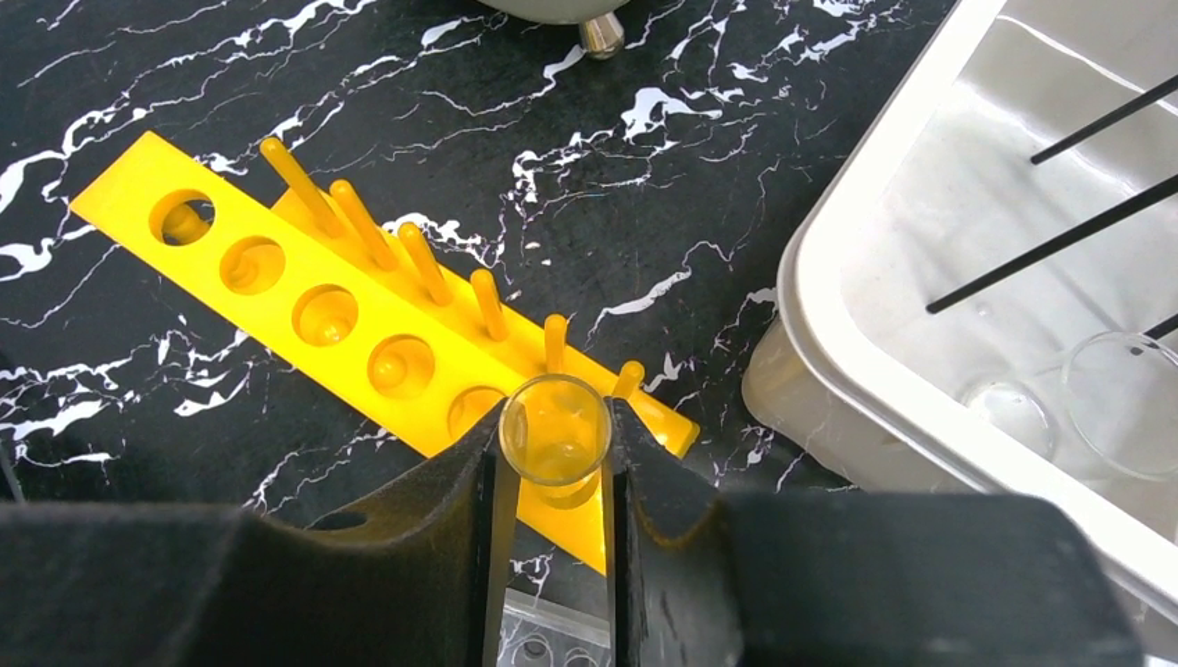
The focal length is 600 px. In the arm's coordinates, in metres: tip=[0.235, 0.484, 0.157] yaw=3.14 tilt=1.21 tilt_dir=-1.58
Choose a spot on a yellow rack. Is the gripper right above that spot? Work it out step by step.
Yellow rack: pixel (334, 313)
Going straight down, the gripper lands at: (558, 410)
Error right in the image ≈ -0.078 m
Error up in the image ≈ 0.045 m
Image right, in the arm's axes = (cos(yaw), sin(yaw)) = (cos(3.14), sin(3.14)) = (-1.000, 0.002)
Image up, in the arm's axes = (-sin(yaw), cos(yaw)) = (-0.002, -1.000)
Move = error right × image right + error up × image up = -0.078 × (-1.000, 0.002) + 0.045 × (-0.002, -1.000) = (0.078, -0.045) m
New position = tip + move = (0.235, 0.484) + (0.078, -0.045) = (0.313, 0.439) m
Distance to move = √(0.078² + (-0.045)²) = 0.090 m
Lined up (within 0.02 m)? 0.090 ≥ 0.02, so no
